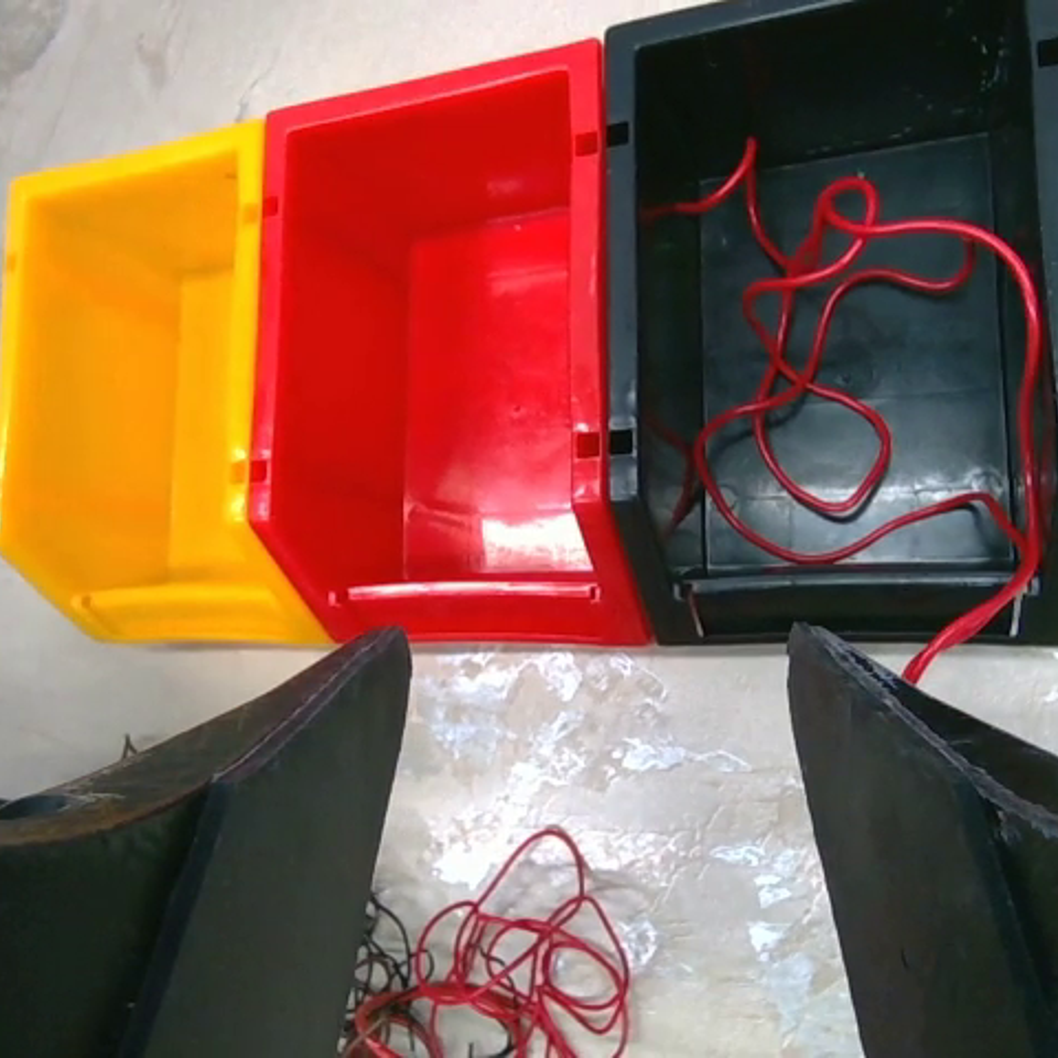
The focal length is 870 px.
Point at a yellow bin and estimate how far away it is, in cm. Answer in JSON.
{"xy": [122, 435], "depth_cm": 36.2}
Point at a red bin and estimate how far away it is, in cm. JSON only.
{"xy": [430, 435], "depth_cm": 34.3}
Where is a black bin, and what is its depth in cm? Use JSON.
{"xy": [944, 100], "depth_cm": 26.6}
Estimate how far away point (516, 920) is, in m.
0.314
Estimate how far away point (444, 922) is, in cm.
32.5
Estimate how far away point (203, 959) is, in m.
0.074
